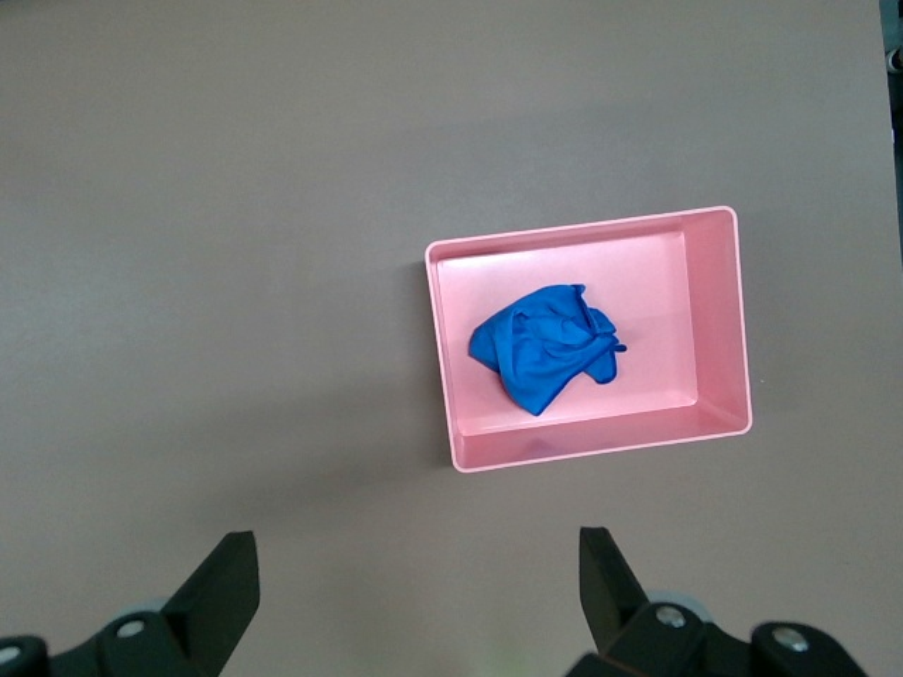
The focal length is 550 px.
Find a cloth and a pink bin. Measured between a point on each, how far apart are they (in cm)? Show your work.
Cloth: pixel (543, 339), depth: about 63.6 cm
Pink bin: pixel (659, 274), depth: about 65.8 cm
Offset across the image: about 16.4 cm
Depth offset = 65.8 - 63.6 = 2.2 cm
Total distance = sqrt(offset across the image^2 + depth offset^2) = sqrt(16.4^2 + 2.2^2) = 16.5 cm
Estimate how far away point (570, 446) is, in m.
0.619
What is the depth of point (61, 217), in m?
0.634
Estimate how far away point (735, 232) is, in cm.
56.9
